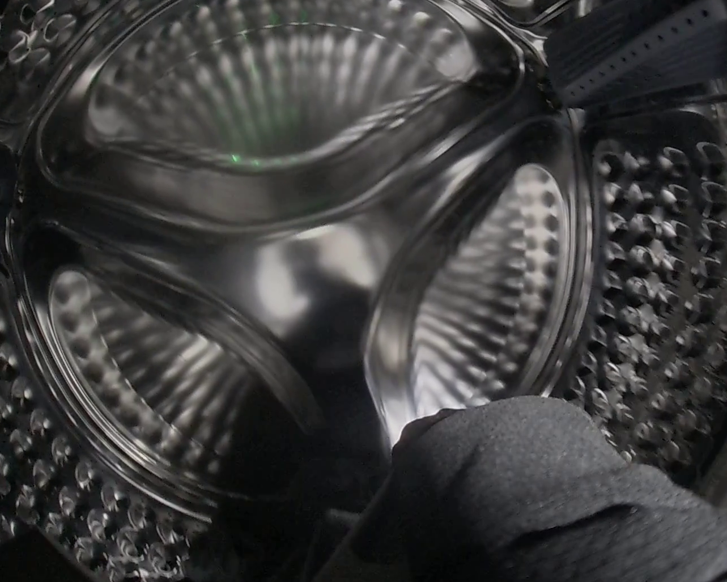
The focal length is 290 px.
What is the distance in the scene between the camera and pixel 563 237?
21.7cm

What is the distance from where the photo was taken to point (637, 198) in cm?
14.6

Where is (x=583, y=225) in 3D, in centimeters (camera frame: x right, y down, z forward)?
(18.3, -5.8, 20.1)

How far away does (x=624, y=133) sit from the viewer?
14.0 centimetres

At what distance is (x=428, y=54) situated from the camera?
162mm

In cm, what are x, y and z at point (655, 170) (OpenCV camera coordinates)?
(18.8, -8.5, 12.5)

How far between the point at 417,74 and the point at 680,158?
18.1cm

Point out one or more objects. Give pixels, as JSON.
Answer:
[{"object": "steel drum", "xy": [266, 147]}]

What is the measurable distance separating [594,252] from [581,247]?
1.3cm

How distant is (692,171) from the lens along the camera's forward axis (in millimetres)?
101

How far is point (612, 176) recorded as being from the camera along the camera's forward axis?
163 millimetres

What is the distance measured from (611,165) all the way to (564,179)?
40mm

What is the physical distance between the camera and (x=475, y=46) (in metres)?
0.157

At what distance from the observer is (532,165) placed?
0.614 feet
